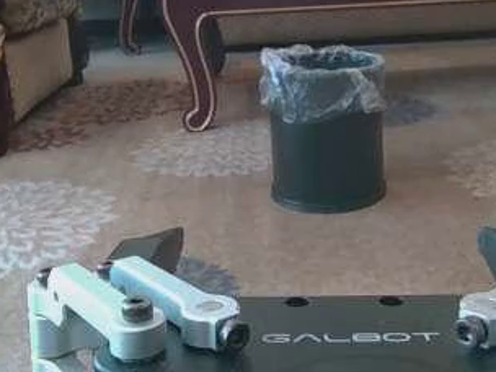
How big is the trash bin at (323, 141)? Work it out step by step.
Real size ≈ 31.6 cm
Edges: (323, 49), (323, 211)
Size in pixels = 211 - 49 = 162 px
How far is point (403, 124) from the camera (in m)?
1.713
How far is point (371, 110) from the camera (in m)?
1.137
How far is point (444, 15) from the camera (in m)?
2.935
